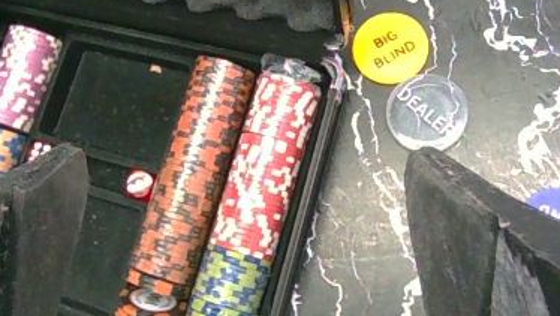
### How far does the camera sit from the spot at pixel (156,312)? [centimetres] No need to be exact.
roughly 38 cm

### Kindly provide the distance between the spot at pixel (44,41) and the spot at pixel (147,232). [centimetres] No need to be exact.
roughly 16 cm

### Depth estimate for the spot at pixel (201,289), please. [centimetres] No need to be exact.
roughly 37 cm

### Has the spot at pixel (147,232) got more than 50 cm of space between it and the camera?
nope

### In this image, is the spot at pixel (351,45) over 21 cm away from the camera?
yep

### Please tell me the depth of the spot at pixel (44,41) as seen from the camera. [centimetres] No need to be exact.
roughly 43 cm

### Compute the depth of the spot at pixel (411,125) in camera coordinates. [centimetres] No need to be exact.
roughly 41 cm

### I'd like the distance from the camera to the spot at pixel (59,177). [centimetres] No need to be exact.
roughly 13 cm

